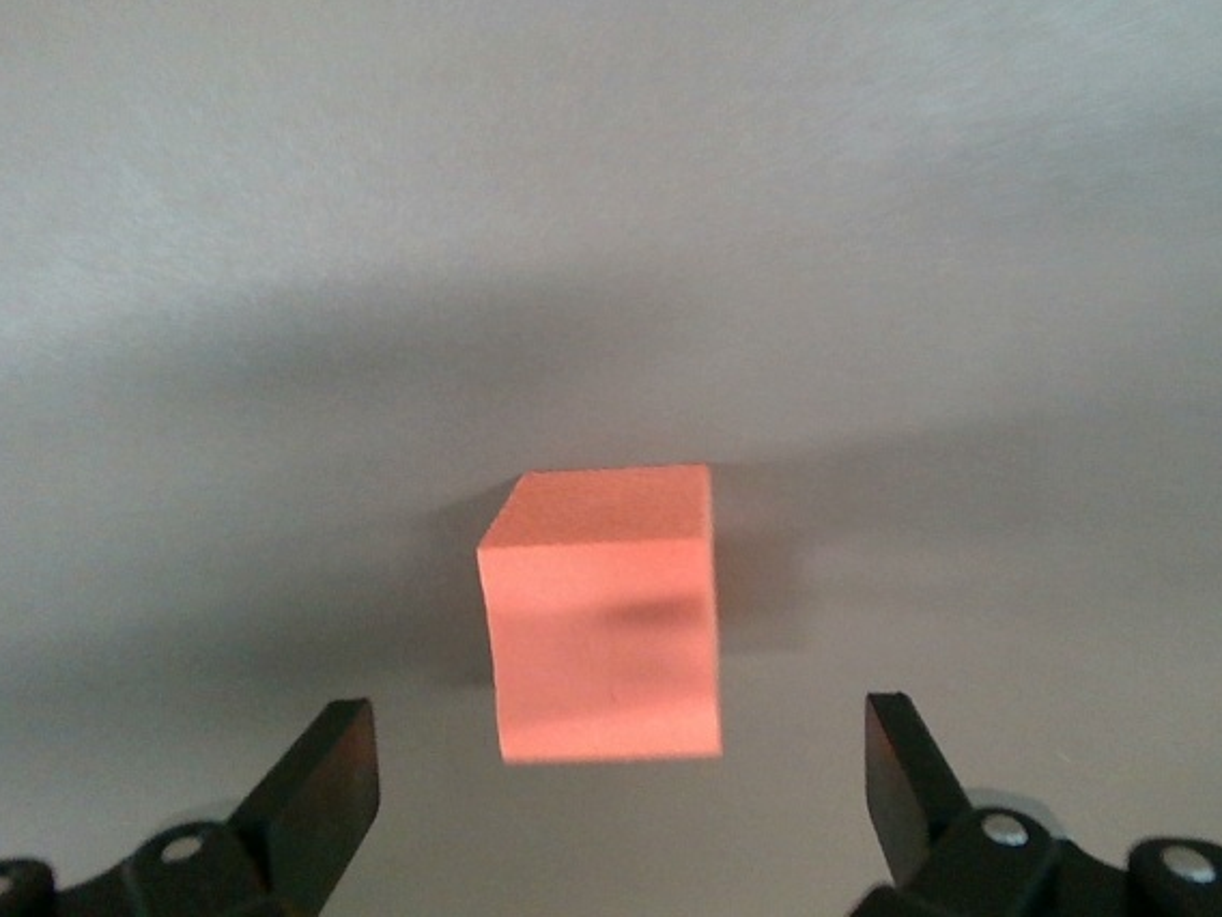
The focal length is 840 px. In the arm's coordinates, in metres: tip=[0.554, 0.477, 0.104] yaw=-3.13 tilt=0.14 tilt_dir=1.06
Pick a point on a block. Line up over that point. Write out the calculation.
Block: at (603, 614)
Going straight down, the gripper lands at: (638, 625)
Error right in the image ≈ -0.008 m
Error up in the image ≈ 0.003 m
Image right, in the arm's axes = (cos(yaw), sin(yaw)) = (cos(-3.13), sin(-3.13)) = (-1.000, -0.012)
Image up, in the arm's axes = (-sin(yaw), cos(yaw)) = (0.012, -1.000)
Move = error right × image right + error up × image up = -0.008 × (-1.000, -0.012) + 0.003 × (0.012, -1.000) = (0.008, -0.003) m
New position = tip + move = (0.554, 0.477) + (0.008, -0.003) = (0.562, 0.474) m
Distance to move = √(0.008² + (-0.003)²) = 0.009 m
Lined up to begin with (within 0.02 m)? 0.009 < 0.02, so yes
